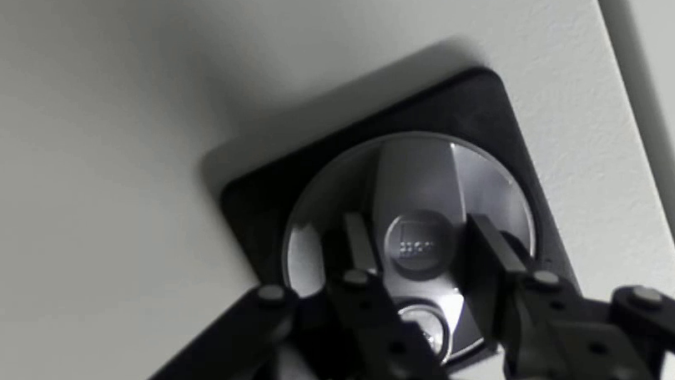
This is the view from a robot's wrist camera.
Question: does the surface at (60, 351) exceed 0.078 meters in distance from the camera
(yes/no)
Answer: yes

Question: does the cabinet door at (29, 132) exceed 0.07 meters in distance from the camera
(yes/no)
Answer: yes

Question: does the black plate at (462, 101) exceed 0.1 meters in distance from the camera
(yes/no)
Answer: yes

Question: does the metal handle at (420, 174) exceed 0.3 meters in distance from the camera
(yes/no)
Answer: no

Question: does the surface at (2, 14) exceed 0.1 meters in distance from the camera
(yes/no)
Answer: yes

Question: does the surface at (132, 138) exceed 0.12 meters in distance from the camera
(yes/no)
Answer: yes

